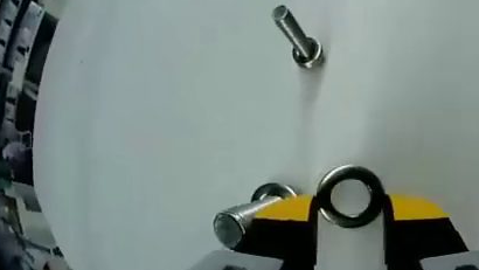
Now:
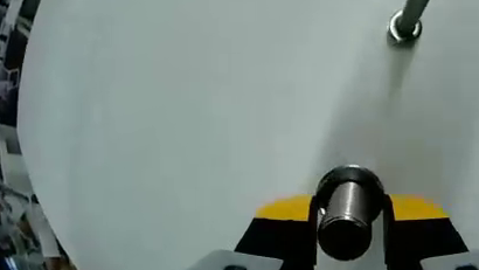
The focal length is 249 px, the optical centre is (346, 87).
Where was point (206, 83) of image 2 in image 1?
[174, 125]
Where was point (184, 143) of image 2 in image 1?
[163, 175]
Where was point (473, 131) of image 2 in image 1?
[397, 136]
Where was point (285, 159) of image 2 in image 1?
[233, 180]
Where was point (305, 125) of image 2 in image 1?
[244, 150]
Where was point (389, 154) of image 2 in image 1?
[315, 168]
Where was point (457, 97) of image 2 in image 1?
[374, 106]
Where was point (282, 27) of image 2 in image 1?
[222, 71]
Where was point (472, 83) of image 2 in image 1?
[389, 89]
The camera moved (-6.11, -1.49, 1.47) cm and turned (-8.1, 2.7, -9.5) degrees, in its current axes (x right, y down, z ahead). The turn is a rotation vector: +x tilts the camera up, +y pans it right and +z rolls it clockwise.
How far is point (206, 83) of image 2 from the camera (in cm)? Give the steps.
Match in image 1: (174, 125)
Lens distortion: too large to triangulate
Depth ≈ 16.1 cm
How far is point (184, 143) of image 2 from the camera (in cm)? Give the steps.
Match in image 1: (163, 175)
Lens distortion: too large to triangulate
Depth ≈ 15.5 cm
